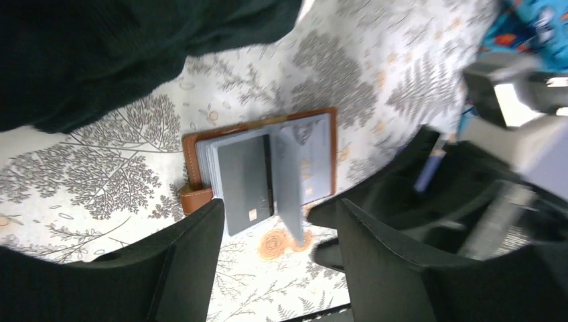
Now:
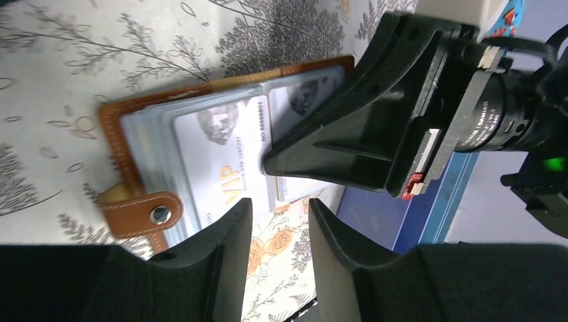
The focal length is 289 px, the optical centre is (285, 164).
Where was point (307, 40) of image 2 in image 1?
[349, 98]
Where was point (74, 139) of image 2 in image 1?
[206, 122]
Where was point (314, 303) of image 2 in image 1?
[317, 317]
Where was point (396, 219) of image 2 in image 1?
hidden
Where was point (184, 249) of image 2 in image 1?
on the gripper
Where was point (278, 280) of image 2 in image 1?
[293, 276]
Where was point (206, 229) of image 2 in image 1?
on the gripper
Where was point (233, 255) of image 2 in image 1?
on the gripper
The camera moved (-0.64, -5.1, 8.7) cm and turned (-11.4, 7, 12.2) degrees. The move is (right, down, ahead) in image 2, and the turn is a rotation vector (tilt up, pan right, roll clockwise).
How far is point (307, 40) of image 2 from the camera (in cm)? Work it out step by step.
Same point in image 1: (349, 98)
Lens distortion: small
Without the rotation = (349, 98) rotated by (11.4, -7, -12.2) degrees = (294, 27)
Shift in x = 294 - 307 = -13 px
Pixels from centre = 294 - 285 = 9 px
Depth = (focal length · move right - pixels from centre · move ahead) / shift = (289 · (-0.64) - 9 · 8.7) / (-13) = (-184.96 - 78.3) / (-13) = -263.26 / (-13) = 20.3 cm
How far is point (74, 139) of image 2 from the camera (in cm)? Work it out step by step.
Same point in image 1: (206, 122)
Lens distortion: small
Without the rotation = (206, 122) rotated by (11.4, -7, -12.2) degrees = (148, 81)
Shift in x = 148 - 74 = 74 px
Pixels from centre = 148 - 285 = -137 px
Depth = (focal length · move right - pixels from centre · move ahead) / shift = (289 · (-0.64) - (-137) · 8.7) / 74 = (-184.96 - (-1191.9)) / 74 = 1006.94 / 74 = 13.6 cm
